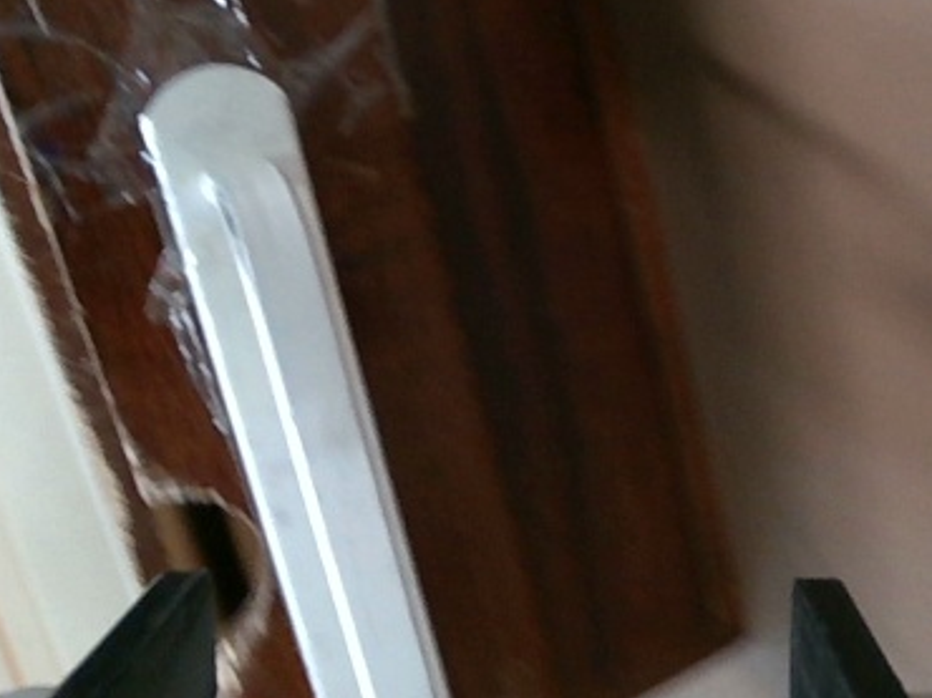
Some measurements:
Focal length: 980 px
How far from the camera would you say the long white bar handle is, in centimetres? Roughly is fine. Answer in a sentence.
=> The long white bar handle sits about 20 centimeters away.
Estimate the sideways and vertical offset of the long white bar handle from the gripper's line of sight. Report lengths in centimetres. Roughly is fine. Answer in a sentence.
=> Move 4 centimeters to the left and 1 centimeter up.
